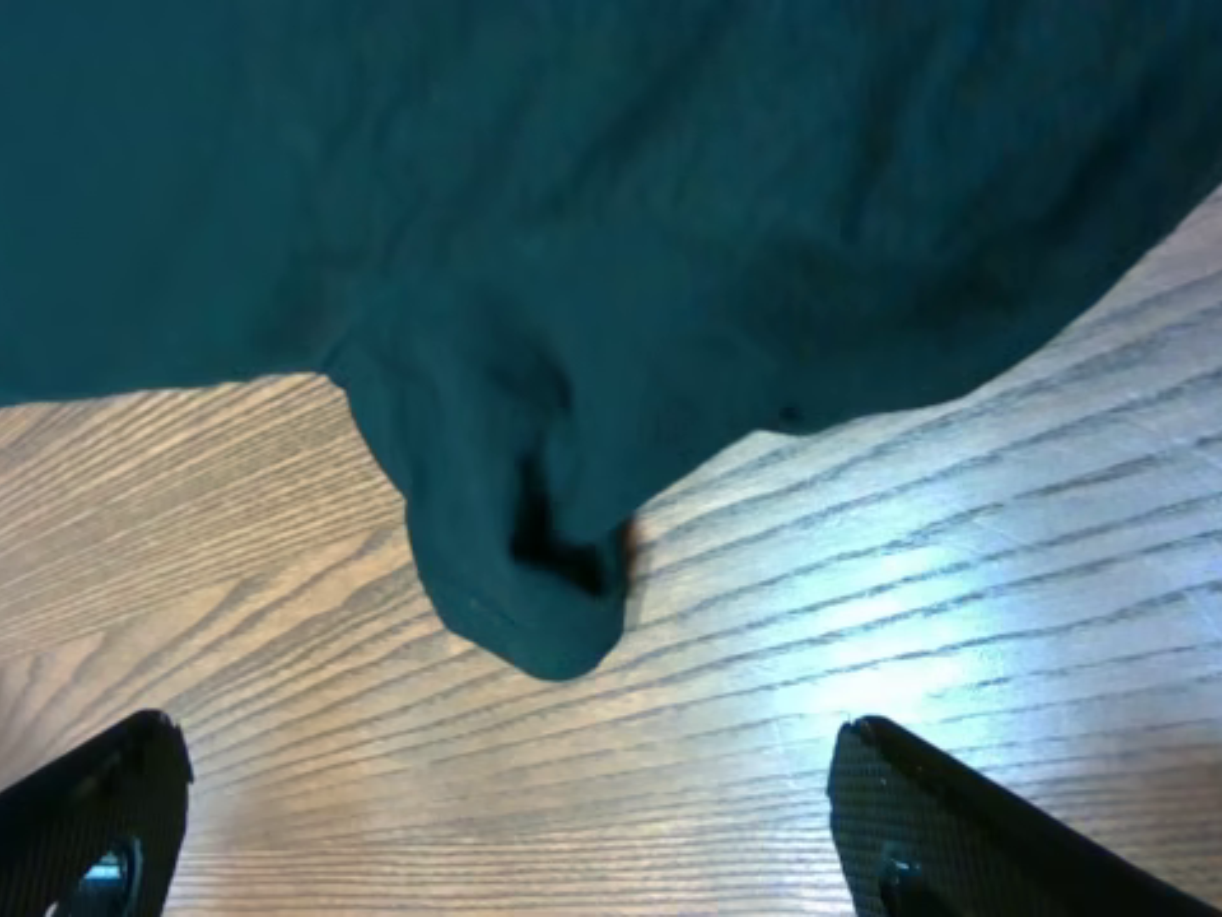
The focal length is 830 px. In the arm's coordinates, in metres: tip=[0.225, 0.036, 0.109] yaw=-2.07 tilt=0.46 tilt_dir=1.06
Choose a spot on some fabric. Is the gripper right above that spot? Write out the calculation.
Fabric: at (630, 227)
Where the gripper would land: (737, 421)
Offset right in the image ≈ -0.030 m
Offset up in the image ≈ 0.041 m
Image right, in the arm's axes = (cos(yaw), sin(yaw)) = (cos(-2.07), sin(-2.07)) = (-0.479, -0.878)
Image up, in the arm's axes = (-sin(yaw), cos(yaw)) = (0.878, -0.479)
Move = offset right × image right + offset up × image up = -0.030 × (-0.479, -0.878) + 0.041 × (0.878, -0.479) = (0.050, 0.007) m
New position = tip + move = (0.225, 0.036) + (0.050, 0.007) = (0.275, 0.043) m
Distance to move = √(0.050² + 0.007²) = 0.050 m
Lined up (within 0.02 m)? 0.050 ≥ 0.02, so no
